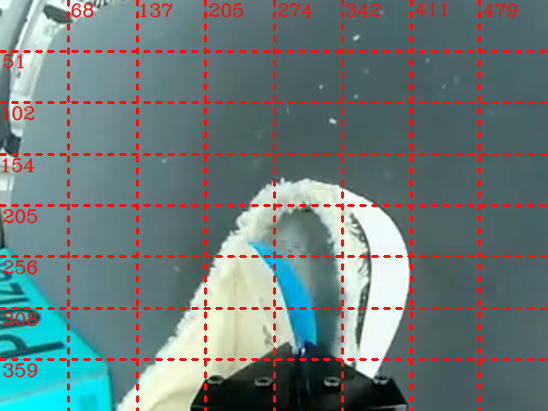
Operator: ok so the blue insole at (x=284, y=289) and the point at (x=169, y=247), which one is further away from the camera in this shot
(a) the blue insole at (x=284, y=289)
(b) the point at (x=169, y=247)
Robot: b
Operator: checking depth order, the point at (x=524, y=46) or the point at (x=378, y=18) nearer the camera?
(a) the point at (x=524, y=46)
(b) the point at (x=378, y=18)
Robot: a
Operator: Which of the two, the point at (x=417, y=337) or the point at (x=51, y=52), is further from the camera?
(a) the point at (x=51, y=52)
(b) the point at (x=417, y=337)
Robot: a
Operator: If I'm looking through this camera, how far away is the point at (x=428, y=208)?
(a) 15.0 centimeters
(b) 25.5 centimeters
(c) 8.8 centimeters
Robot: a
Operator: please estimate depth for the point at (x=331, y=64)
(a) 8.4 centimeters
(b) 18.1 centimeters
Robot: b
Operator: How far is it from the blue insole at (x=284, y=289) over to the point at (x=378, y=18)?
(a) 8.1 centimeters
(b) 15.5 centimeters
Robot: b
